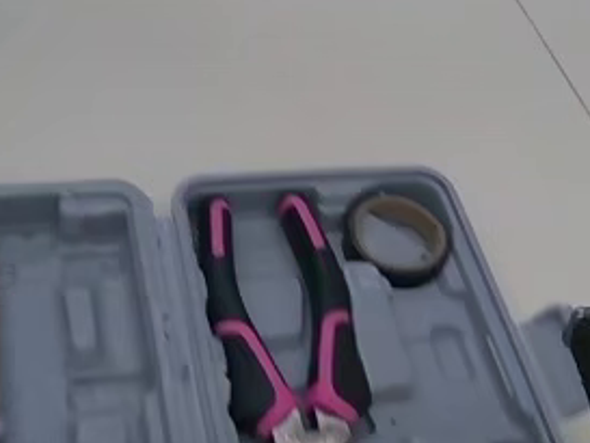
Q: If the tape roll were shoved to the left across the picture, would it head toward the edge or the middle?
A: the middle
Q: Would tapping the tape roll from the left move it closer to the middle of the image?
A: no
